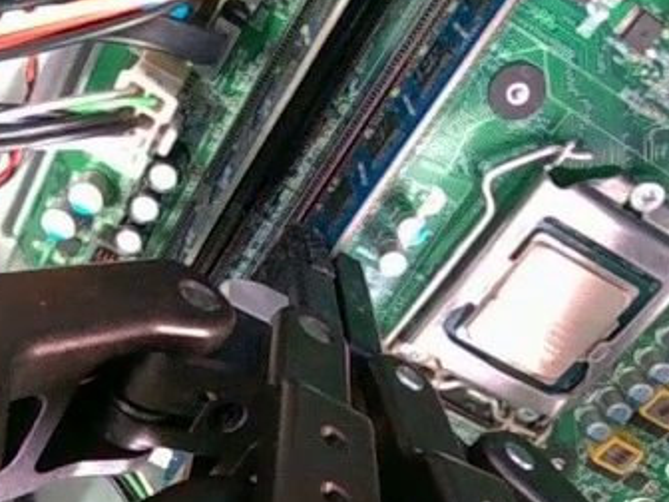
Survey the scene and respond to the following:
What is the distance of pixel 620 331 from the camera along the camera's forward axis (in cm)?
19.6

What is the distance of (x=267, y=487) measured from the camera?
0.275 ft

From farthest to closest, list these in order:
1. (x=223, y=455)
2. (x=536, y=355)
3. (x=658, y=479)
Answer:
(x=658, y=479) → (x=536, y=355) → (x=223, y=455)

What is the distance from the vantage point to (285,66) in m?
0.153

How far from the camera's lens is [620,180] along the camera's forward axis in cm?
18.1

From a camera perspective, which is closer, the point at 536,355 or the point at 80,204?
the point at 80,204

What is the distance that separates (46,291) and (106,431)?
2.5 centimetres

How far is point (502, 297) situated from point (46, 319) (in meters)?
0.123

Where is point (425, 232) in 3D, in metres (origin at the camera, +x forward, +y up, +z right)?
(0.186, 0.004, 0.020)

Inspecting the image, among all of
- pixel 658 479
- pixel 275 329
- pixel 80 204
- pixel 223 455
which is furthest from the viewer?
pixel 658 479

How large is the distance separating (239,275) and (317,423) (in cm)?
9.8

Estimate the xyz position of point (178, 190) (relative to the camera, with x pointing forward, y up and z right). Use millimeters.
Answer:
(172, 13, -34)

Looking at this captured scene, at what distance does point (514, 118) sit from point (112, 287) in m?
0.103

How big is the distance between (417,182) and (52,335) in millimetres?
109

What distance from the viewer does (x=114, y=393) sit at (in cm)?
10.9

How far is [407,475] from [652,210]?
10.7cm

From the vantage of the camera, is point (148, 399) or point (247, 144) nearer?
point (148, 399)

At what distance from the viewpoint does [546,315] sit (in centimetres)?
19.3

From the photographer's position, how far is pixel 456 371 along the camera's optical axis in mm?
201

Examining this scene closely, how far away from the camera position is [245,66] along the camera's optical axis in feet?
0.550

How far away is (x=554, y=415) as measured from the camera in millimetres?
208

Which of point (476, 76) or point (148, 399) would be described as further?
point (476, 76)

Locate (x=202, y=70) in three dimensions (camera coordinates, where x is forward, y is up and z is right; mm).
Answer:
(162, 36, -27)
